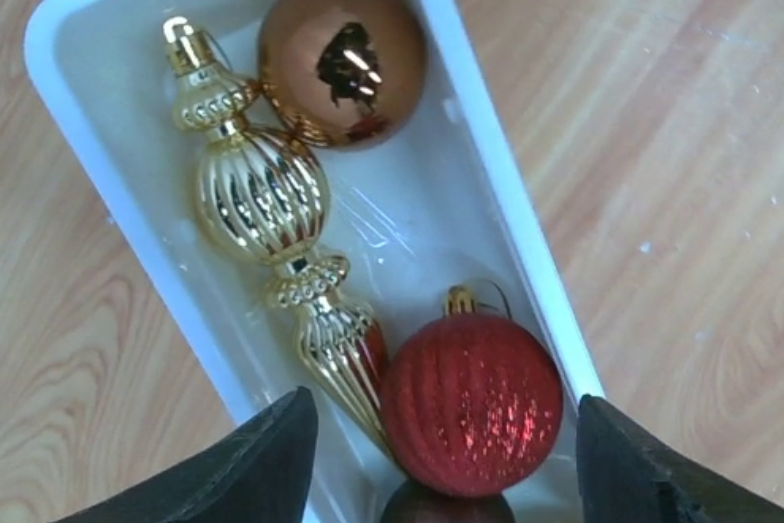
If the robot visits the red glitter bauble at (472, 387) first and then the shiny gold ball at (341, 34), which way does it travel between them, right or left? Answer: left
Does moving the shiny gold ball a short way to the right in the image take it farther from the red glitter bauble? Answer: no
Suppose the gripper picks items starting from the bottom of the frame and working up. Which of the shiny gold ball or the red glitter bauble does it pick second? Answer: the shiny gold ball
